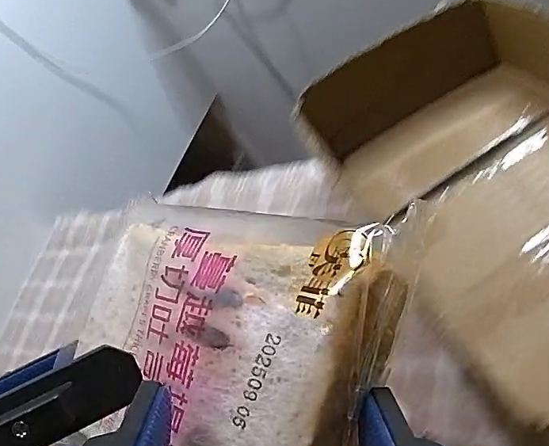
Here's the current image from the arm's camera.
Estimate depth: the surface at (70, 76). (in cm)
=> 59.5
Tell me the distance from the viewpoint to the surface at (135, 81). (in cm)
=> 69.4
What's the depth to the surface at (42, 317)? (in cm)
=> 42.5
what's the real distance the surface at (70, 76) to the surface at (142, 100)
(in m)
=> 0.133
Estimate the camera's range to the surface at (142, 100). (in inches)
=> 27.7
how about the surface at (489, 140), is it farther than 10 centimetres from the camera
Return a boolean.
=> True
